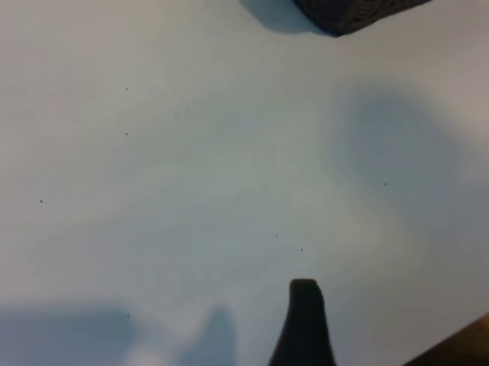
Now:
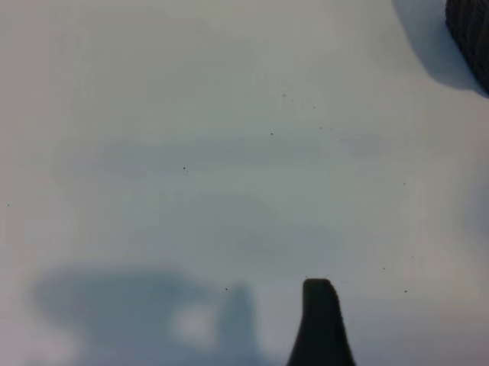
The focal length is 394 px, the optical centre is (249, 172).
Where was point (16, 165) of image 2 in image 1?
out of view
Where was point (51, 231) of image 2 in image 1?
out of view
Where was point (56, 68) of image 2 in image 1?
out of view
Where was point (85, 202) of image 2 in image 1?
out of view
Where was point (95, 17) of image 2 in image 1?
out of view
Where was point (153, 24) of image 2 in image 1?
out of view
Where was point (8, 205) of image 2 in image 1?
out of view
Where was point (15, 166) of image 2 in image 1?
out of view
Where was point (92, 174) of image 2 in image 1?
out of view
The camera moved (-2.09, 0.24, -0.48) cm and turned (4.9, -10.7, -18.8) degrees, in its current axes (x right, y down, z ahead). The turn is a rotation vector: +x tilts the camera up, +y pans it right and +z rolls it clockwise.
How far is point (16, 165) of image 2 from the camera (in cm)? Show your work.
Same point in image 1: out of view, so can't triangulate
Estimated depth ≈ 27.6 cm
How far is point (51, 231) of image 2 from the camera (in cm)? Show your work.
Same point in image 1: out of view, so can't triangulate
Estimated depth ≈ 25.3 cm
